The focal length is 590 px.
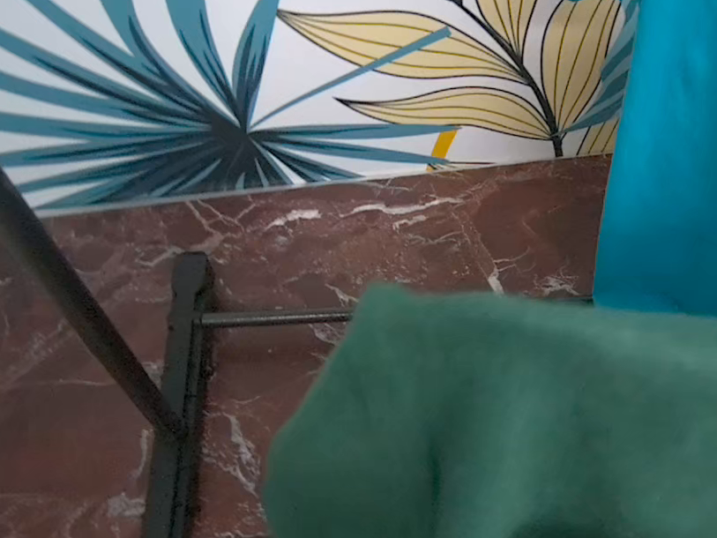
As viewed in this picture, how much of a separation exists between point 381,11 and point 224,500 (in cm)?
41.3

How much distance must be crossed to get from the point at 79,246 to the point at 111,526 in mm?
265

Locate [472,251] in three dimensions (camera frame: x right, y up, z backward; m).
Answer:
(0.120, 0.017, -0.603)

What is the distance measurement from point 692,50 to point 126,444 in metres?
0.489

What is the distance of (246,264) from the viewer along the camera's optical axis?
609 millimetres

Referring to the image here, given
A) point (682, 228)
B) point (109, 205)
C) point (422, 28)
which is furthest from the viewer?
point (109, 205)

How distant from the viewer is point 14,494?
494 mm

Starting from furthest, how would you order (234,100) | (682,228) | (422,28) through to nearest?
(234,100)
(422,28)
(682,228)

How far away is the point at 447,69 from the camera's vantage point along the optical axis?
2.012 ft

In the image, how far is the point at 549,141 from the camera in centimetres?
69.2

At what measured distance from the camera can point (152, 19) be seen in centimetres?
56.1

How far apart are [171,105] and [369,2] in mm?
206

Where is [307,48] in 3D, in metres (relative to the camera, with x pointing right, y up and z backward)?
(-0.039, 0.189, -0.588)

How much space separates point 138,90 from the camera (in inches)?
23.81

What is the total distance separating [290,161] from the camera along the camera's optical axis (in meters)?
0.677

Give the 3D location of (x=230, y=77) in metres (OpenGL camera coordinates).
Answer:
(-0.108, 0.164, -0.602)

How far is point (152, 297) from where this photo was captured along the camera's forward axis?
23.36 inches

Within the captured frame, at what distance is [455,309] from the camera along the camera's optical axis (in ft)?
0.297

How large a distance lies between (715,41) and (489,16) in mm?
284

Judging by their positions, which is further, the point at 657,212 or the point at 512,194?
the point at 512,194

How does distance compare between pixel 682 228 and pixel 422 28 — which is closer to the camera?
pixel 682 228

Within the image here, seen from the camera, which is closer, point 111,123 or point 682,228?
point 682,228

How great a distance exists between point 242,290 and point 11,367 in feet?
0.600
